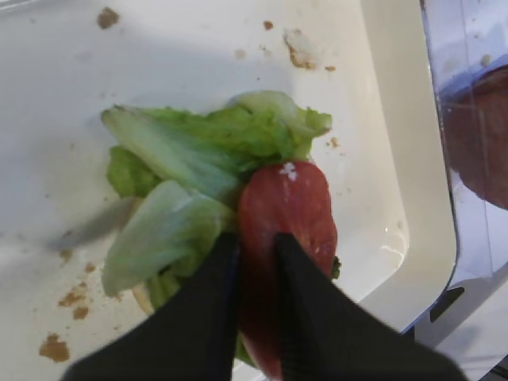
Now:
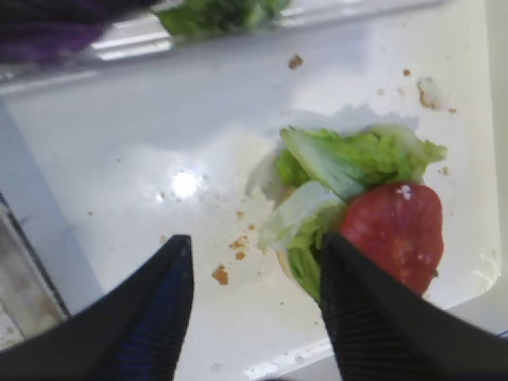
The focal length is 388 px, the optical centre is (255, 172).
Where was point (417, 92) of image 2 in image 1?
[285, 49]
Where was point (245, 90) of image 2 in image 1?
[27, 60]
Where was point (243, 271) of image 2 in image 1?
[90, 332]
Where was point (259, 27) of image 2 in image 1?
out of view
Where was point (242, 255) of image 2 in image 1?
[84, 311]
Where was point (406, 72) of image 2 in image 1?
[267, 25]
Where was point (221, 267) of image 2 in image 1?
[53, 338]
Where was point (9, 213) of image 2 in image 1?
out of view
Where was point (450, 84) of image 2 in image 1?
[322, 36]
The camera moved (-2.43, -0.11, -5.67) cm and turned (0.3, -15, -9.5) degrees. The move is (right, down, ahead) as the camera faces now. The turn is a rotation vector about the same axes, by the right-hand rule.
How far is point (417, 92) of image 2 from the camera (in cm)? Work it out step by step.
In image 1: (285, 49)
Lens distortion: small
With the camera's turn undone = (285, 49) rotated by (-0.3, 15, 9.5) degrees = (413, 59)
Disparity in y = 59 - 92 = -33 px
Pixels from centre = 59 - 172 = -113 px
Depth = (focal length * move down - pixels from centre * move ahead) / disparity = (388 * (-0.11) - (-113) * (-5.67)) / (-33) = (-42.68 - 640.71) / (-33) = -683.39 / (-33) = 20.7 cm
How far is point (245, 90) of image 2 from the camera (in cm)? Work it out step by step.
In image 1: (27, 60)
Lens distortion: small
With the camera's turn undone = (27, 60) rotated by (-0.3, 15, 9.5) degrees = (166, 49)
Disparity in x = 166 - 245 = -79 px
Pixels from centre = 166 - 255 = -89 px
Depth = (focal length * move right - pixels from centre * move ahead) / disparity = (388 * (-2.43) - (-89) * (-5.67)) / (-79) = (-942.84 - 504.63) / (-79) = -1447.47 / (-79) = 18.3 cm
